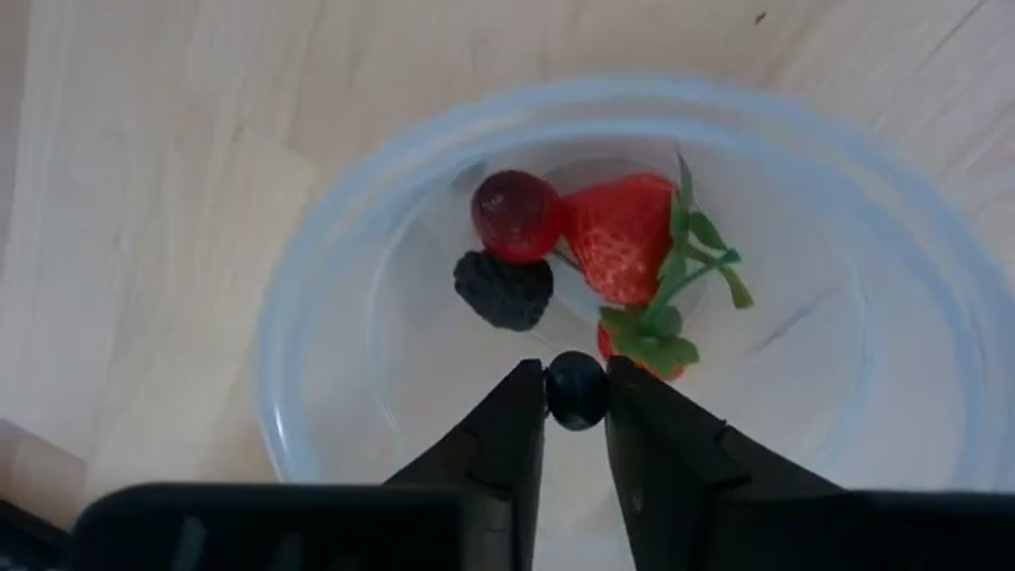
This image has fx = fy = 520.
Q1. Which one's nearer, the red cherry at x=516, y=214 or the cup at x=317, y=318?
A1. Going with the red cherry.

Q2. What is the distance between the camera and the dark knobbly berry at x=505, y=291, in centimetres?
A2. It's about 13.4 cm away.

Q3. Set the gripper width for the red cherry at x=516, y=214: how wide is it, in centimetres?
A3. Roughly 2.2 cm.

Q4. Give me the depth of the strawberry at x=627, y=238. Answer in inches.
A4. Somewhere near 4.7 in.

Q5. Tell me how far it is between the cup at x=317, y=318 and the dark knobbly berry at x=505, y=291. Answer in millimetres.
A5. roughly 80 mm

